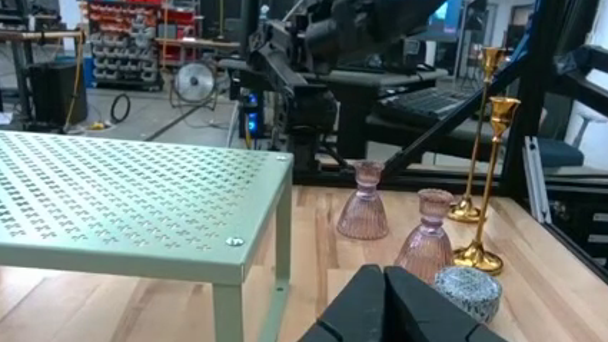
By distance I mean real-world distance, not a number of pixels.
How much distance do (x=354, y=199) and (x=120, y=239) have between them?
0.353 meters

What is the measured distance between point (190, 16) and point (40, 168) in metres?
3.823

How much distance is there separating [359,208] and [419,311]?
480mm

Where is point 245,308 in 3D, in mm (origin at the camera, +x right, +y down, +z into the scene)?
(-51, 120, 402)

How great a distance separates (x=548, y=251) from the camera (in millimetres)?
529

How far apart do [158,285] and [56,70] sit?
332.4 cm

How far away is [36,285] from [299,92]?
409 millimetres

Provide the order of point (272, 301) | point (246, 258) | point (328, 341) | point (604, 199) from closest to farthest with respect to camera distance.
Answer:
point (328, 341) → point (246, 258) → point (272, 301) → point (604, 199)

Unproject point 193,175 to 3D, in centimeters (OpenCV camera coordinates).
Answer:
(-7.9, 0.4, 34.2)

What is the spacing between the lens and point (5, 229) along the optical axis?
0.252 metres

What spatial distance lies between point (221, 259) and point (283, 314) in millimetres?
193

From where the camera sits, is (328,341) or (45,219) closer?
(328,341)

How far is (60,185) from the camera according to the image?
0.314 meters

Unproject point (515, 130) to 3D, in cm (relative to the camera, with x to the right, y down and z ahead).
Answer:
(33.1, -6.3, 70.3)

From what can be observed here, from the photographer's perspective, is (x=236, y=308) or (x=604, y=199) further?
(x=604, y=199)

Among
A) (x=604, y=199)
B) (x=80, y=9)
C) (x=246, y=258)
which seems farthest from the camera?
(x=80, y=9)

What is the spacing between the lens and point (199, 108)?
3.764 meters

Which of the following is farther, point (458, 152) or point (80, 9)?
point (80, 9)

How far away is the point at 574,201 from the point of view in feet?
2.380

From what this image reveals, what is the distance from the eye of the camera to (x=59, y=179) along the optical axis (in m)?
0.325

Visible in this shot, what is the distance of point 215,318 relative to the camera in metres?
0.240

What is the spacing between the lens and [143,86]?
402.6 centimetres

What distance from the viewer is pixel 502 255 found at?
0.520 m
